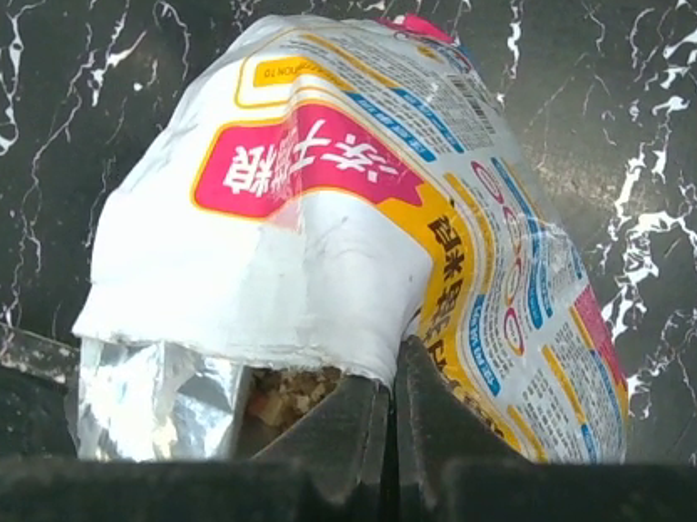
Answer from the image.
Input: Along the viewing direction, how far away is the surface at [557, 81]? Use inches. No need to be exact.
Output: 17 in
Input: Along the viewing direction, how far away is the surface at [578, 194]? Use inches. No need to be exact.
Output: 17 in
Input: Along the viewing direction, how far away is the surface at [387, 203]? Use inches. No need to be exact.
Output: 6 in
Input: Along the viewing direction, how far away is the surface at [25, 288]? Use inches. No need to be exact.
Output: 20 in
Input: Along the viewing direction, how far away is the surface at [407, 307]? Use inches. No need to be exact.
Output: 6 in
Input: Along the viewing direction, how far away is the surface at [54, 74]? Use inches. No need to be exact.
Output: 19 in
